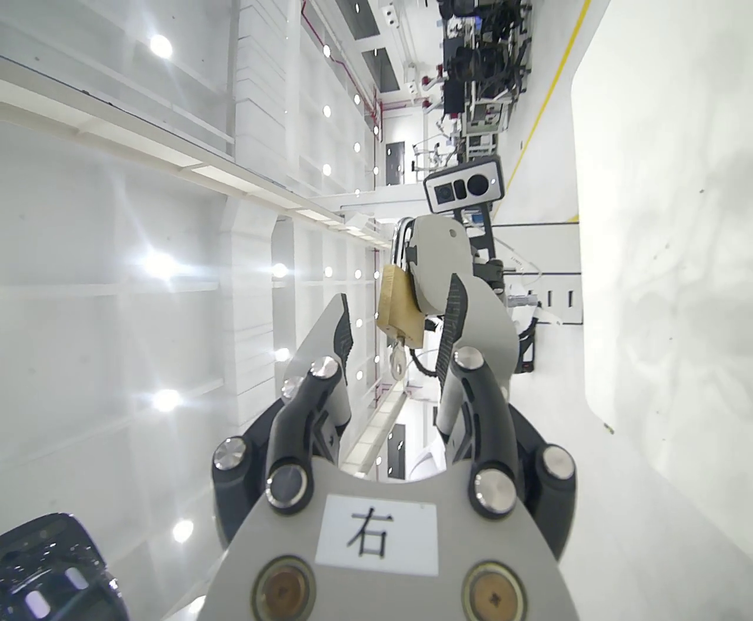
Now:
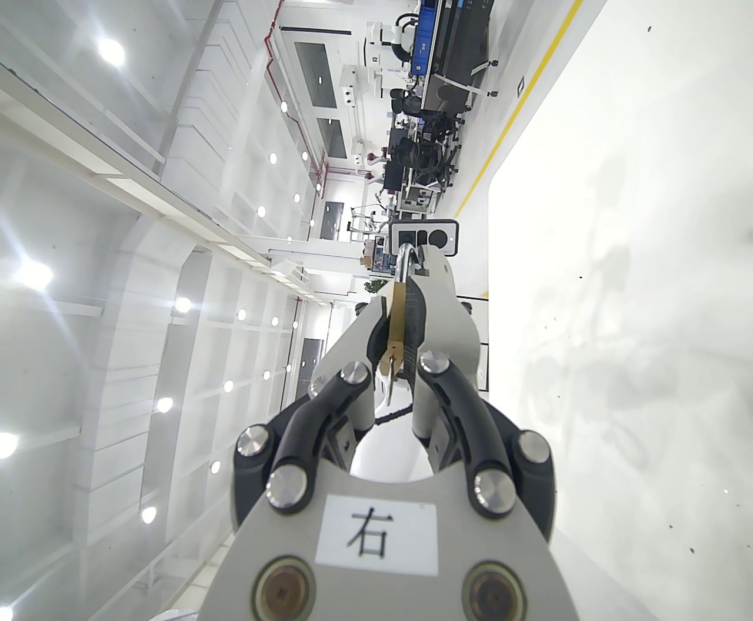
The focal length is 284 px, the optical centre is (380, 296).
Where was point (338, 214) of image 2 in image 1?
[400, 155]
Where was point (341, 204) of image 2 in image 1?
[402, 144]
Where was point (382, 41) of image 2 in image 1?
out of view
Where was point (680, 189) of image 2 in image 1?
out of view
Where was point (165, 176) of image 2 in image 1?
[237, 155]
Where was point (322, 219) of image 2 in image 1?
[385, 164]
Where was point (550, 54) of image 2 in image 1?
out of view
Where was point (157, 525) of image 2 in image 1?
hidden
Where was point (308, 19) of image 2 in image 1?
out of view
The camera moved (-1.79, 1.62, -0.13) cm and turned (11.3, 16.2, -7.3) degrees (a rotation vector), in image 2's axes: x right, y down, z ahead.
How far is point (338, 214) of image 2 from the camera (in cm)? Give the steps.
Same point in image 1: (400, 155)
Lens distortion: small
Corrected for the turn = (400, 155) rotated by (-11.3, -16.2, 7.3) degrees = (334, 217)
Shift in x = 334 - 338 = -4 px, too small to triangulate
Depth ≈ 600.7 cm
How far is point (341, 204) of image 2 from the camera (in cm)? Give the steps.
Same point in image 1: (402, 144)
Lens distortion: small
Corrected for the turn = (402, 144) rotated by (-11.3, -16.2, 7.3) degrees = (337, 208)
Shift in x = 337 - 341 = -4 px, too small to triangulate
Depth ≈ 602.3 cm
